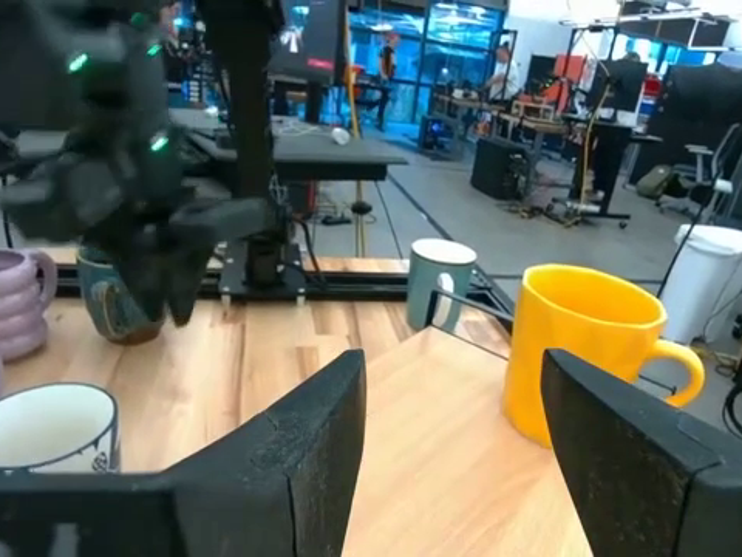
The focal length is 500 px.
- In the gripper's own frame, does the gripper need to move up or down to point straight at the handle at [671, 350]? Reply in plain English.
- In the gripper frame, the vertical direction toward the handle at [671, 350] is down.
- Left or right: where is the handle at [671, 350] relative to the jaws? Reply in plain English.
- To line up with the handle at [671, 350], the gripper must shift right.
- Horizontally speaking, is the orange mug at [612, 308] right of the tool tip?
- yes
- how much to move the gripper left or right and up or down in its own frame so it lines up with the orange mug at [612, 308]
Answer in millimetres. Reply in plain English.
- The in-plane displacement from the gripper axis to the orange mug at [612, 308] amounts to 124 mm right and 80 mm down.
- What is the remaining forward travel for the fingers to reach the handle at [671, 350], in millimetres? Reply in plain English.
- Counting only the direction the gripper points, the handle at [671, 350] is ahead of the jaw tips by 163 mm.
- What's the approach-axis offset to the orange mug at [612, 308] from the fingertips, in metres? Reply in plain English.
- The orange mug at [612, 308] lies ahead of the gripper tips, along the gripper axis, by 0.213 m.
